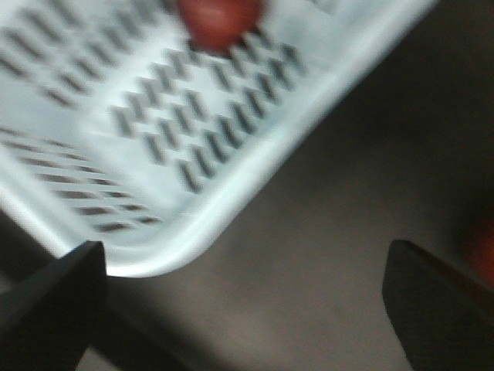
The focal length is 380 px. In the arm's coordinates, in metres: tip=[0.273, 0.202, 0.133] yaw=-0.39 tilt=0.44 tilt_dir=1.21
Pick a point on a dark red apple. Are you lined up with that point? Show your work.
Dark red apple: at (217, 23)
Spot straight below the gripper: (245, 223)
Offset right in the picture ≈ -0.025 m
Offset up in the picture ≈ 0.162 m
Picture right, in the arm's axes = (cos(yaw), sin(yaw)) = (cos(-0.39), sin(-0.39)) = (0.925, -0.380)
Picture up, in the arm's axes = (-sin(yaw), cos(yaw)) = (0.380, 0.925)
Move = offset right * picture right + offset up * picture up = -0.025 * (0.925, -0.380) + 0.162 * (0.380, 0.925) = (0.038, 0.159) m
Target = tip + move = (0.273, 0.202) + (0.038, 0.159) = (0.311, 0.361) m
Distance to move = sqrt(0.038^2 + 0.159^2) = 0.163 m
Lined up (within 0.02 m)? 0.163 >= 0.02, so no
